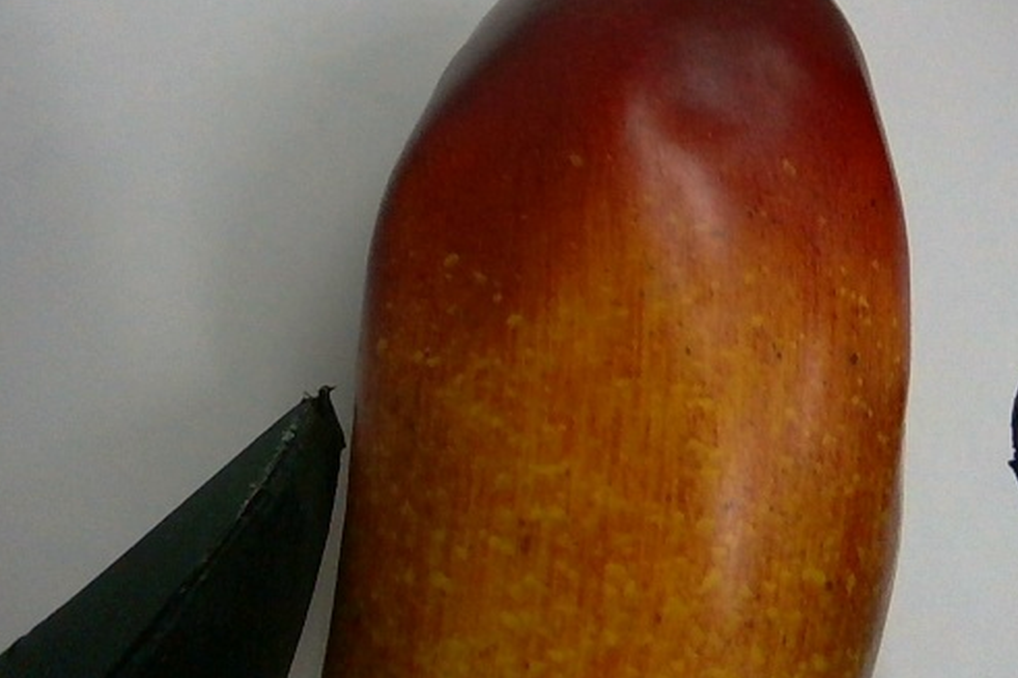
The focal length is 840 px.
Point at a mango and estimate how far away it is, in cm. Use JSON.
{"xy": [639, 363], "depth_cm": 6.8}
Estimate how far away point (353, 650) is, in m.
0.077
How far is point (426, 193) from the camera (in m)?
0.079
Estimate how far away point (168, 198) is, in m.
0.120
